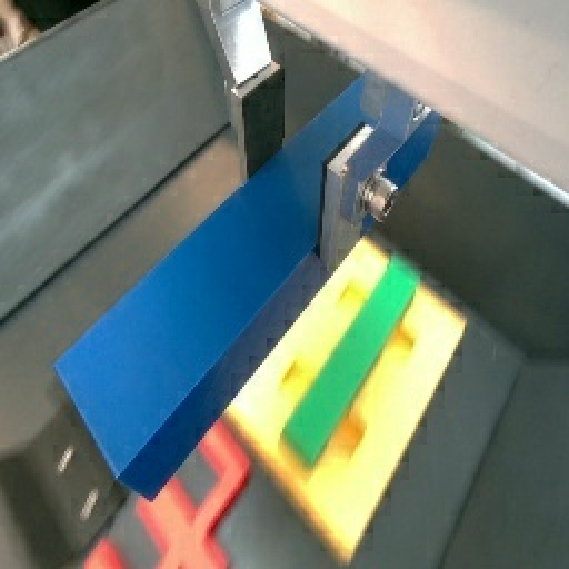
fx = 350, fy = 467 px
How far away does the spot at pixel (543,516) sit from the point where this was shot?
0.312 m

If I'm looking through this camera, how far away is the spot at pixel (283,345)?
0.392 m

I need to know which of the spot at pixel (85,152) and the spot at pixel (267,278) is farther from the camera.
the spot at pixel (85,152)

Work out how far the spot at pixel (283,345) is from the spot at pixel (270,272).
0.260 m

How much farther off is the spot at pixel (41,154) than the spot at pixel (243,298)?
0.350 m

